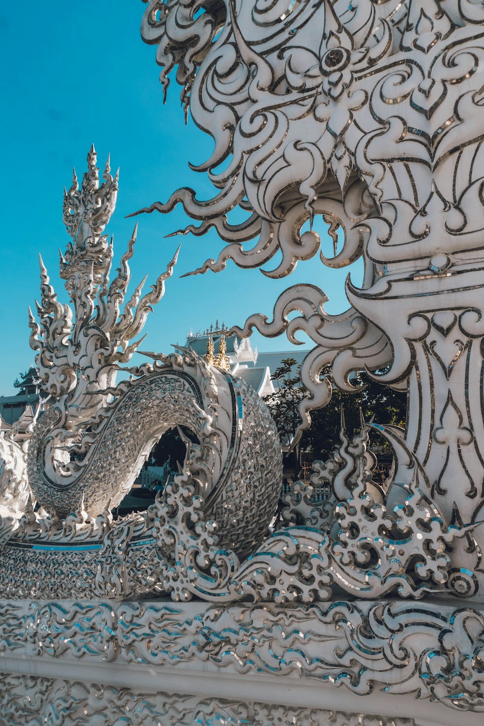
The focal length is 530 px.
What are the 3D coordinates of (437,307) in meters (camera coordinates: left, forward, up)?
(-0.71, 1.92, 0.20)

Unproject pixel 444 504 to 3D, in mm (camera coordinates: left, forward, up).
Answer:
(-699, 1839, -488)

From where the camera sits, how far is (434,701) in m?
1.58

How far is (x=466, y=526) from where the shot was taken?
1.69 metres

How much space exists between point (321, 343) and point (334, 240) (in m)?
0.55

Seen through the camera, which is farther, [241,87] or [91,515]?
[91,515]

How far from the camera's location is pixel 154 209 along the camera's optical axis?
2.66 m

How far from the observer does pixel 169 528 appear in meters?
2.12

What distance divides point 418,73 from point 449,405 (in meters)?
1.27

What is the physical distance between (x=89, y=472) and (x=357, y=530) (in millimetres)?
1625

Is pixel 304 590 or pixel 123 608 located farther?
pixel 123 608

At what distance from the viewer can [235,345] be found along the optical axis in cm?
2198

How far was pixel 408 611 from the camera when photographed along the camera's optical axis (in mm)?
1639

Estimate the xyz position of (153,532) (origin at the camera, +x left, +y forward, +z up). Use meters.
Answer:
(0.36, 2.16, -0.69)

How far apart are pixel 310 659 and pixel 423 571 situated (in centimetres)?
48

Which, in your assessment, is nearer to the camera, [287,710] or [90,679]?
[287,710]

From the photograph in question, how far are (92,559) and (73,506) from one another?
505mm

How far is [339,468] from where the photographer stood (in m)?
2.36

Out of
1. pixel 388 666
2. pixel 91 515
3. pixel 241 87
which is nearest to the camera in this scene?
pixel 388 666

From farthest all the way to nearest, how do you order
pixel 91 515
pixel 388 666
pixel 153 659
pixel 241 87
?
1. pixel 91 515
2. pixel 241 87
3. pixel 153 659
4. pixel 388 666

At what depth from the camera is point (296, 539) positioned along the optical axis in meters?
1.86

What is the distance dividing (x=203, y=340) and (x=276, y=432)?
59.0 ft

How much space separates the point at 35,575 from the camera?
8.74 ft
